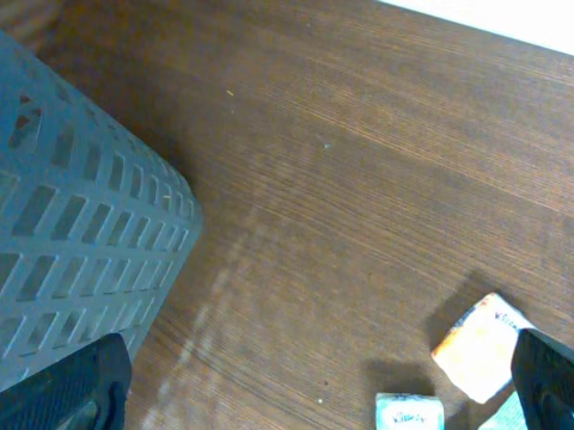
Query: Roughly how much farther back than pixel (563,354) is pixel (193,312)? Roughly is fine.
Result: 324mm
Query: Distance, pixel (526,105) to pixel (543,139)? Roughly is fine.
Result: 37mm
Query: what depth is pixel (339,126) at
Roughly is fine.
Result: 397mm
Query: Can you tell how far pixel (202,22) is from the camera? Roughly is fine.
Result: 466mm
